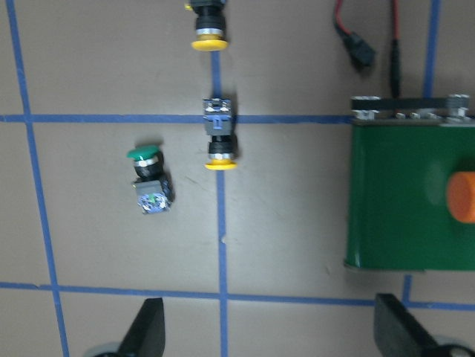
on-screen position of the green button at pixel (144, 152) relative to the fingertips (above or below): above
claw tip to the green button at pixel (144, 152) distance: 28.1 cm
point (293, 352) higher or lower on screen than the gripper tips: lower
